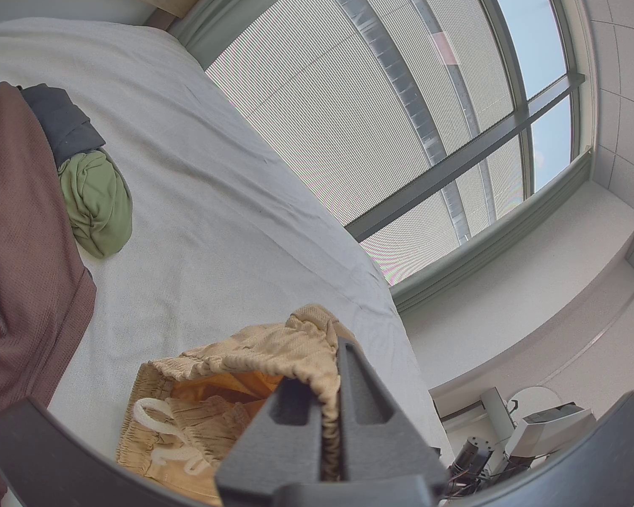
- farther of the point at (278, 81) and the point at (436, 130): the point at (436, 130)
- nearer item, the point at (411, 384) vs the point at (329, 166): the point at (411, 384)
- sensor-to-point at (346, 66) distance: 883 mm
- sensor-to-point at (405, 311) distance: 2042 mm
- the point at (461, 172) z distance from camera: 1242 mm
